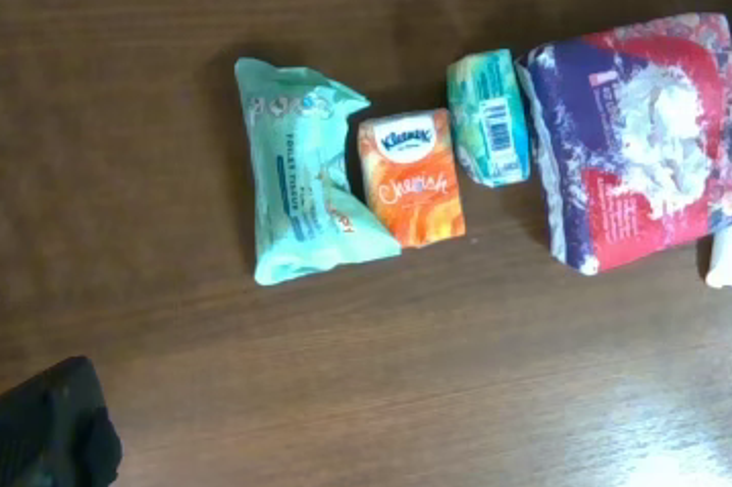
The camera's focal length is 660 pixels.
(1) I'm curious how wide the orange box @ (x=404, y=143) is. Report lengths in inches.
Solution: 2.1 in
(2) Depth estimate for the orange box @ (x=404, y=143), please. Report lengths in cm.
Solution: 38.3 cm
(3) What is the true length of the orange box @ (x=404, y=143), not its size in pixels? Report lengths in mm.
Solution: 76 mm
